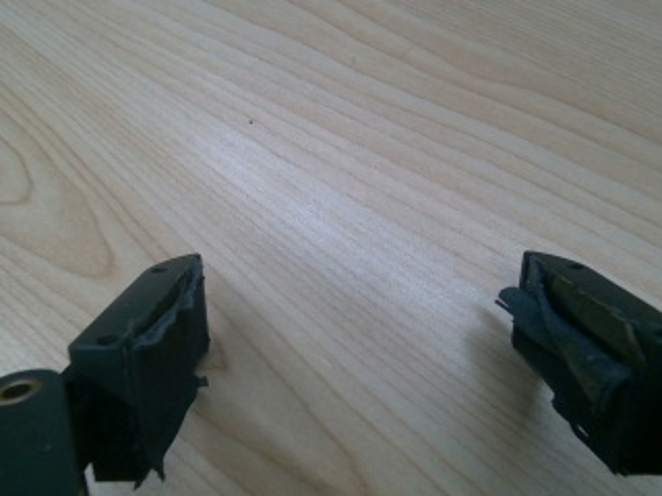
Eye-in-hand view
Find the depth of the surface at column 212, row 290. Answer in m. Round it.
Roughly 0.11 m from the viewpoint.

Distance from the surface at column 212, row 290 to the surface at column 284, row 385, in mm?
Best guess: 30 mm.

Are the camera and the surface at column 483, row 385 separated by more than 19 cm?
No.

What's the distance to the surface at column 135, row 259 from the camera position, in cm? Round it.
It's roughly 12 cm from the lens.

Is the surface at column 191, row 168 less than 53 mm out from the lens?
No.

